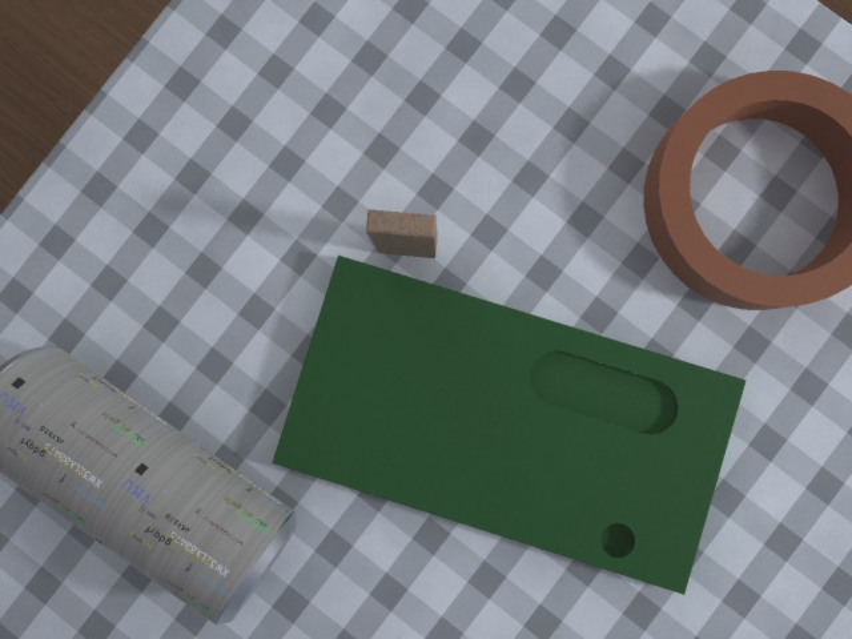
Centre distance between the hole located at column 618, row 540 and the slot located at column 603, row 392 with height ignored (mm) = 64
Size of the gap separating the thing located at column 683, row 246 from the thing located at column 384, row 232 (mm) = 96
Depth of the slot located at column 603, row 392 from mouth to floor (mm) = 4
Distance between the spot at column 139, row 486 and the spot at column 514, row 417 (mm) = 156
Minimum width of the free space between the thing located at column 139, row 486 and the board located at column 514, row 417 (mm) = 11
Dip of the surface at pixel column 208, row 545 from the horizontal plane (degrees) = 13
